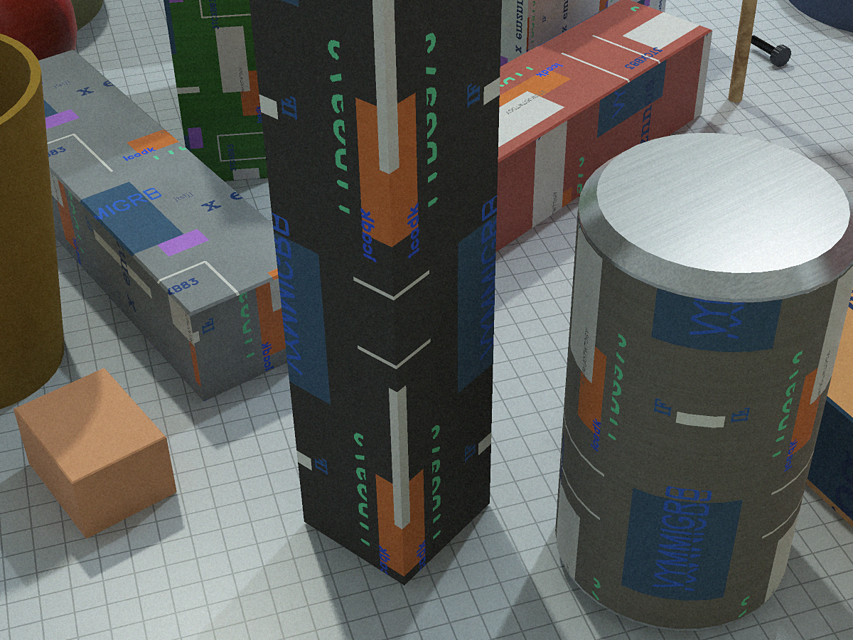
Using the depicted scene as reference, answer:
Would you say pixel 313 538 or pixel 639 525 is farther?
pixel 313 538

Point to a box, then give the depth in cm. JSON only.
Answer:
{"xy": [161, 232], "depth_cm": 44.8}

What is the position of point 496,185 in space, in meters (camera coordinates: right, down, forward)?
(0.017, -0.033, 0.328)

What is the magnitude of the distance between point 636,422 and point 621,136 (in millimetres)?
237

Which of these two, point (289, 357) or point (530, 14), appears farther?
point (530, 14)

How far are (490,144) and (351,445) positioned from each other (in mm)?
92

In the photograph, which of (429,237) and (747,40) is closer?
(429,237)

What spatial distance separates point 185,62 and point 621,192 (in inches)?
9.68

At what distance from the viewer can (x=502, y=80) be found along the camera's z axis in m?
0.519

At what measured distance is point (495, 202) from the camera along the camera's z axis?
13.04 inches

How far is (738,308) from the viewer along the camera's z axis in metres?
0.289

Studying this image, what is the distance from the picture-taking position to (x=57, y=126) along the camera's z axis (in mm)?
503

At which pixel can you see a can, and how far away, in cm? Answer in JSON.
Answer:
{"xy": [697, 372], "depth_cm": 30.2}

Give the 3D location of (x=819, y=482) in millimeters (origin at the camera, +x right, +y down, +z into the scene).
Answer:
(118, 49, 398)

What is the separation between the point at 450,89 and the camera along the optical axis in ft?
0.969

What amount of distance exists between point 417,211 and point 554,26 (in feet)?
0.958

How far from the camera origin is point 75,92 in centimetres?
52.3

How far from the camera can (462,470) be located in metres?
0.377

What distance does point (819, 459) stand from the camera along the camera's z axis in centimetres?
39.5
